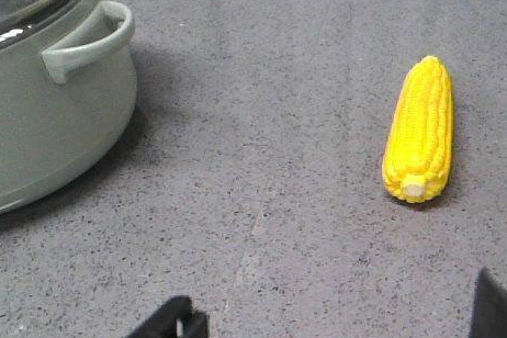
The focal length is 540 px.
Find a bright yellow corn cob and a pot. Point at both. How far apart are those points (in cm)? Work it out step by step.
Bright yellow corn cob: pixel (418, 150), depth ≈ 39.4 cm
Pot: pixel (57, 75), depth ≈ 35.4 cm
Gap in the image plane ≈ 24.6 cm
Depth gap = 39.4 - 35.4 = 4.0 cm
Straight-line distance = sqrt(gap in the image plane^2 + depth gap^2) = sqrt(24.6^2 + 4.0^2) = 24.9 cm
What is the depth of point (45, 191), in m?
0.395
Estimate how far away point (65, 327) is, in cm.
34.3
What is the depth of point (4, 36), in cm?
32.8
